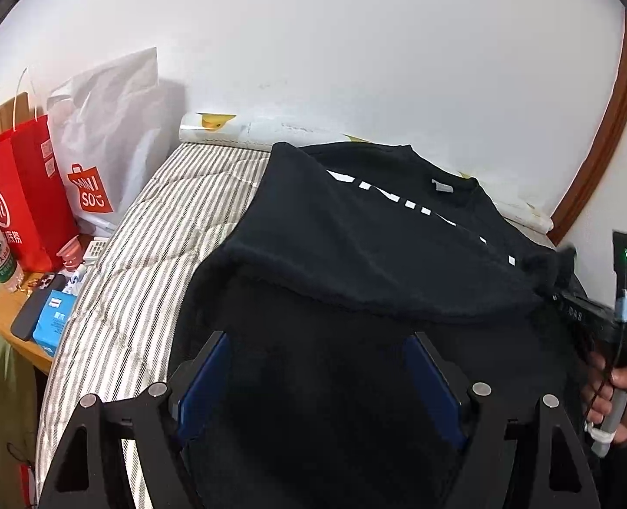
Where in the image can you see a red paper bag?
[23,188]

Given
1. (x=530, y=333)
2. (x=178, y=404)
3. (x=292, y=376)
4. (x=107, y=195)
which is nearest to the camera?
(x=178, y=404)

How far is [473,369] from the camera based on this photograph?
197 millimetres

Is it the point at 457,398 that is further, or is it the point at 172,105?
the point at 172,105

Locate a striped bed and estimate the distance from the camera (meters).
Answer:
[120, 293], 0.185 meters

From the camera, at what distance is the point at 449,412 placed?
6.5 centimetres

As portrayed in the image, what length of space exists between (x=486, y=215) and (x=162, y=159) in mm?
609

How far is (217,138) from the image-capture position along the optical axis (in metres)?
0.381

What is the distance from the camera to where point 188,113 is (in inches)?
14.67

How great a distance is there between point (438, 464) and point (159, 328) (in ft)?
0.745

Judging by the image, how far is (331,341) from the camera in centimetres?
19.1

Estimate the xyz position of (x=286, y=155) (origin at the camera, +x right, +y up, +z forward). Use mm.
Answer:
(-40, 143, 368)

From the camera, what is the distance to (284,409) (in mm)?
145

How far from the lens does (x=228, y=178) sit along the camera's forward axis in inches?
13.18

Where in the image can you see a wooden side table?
(6, 327)

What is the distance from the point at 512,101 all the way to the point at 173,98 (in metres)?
0.678

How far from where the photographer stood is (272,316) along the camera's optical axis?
194mm

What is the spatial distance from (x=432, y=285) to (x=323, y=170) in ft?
0.671

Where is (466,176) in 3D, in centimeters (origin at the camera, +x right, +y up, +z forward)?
(33.9, 17.7, 50.8)

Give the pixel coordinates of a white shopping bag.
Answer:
(106, 136)

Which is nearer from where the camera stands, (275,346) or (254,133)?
(275,346)
